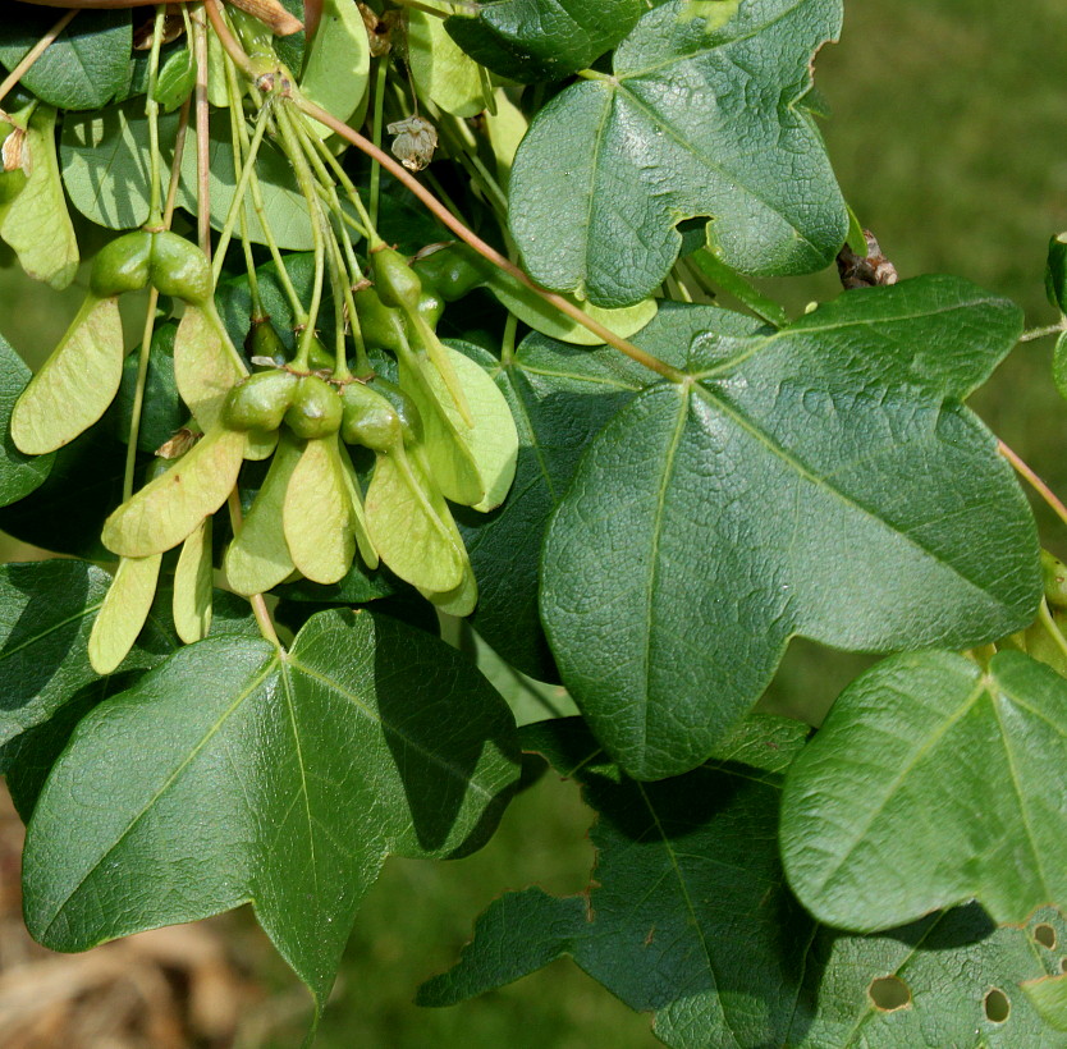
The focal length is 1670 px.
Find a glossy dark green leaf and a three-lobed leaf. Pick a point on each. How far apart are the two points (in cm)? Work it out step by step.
Glossy dark green leaf: pixel (787, 511), depth ≈ 15.7 cm
Three-lobed leaf: pixel (269, 788), depth ≈ 16.5 cm
Gap across the image ≈ 5.7 cm
Depth gap = 16.5 - 15.7 = 0.8 cm
Distance = sqrt(gap across the image^2 + depth gap^2) = sqrt(5.7^2 + 0.8^2) = 5.8 cm
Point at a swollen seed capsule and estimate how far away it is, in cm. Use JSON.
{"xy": [260, 401], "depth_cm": 15.1}
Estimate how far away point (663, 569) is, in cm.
15.6
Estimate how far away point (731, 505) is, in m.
0.158
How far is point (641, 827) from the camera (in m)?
0.177
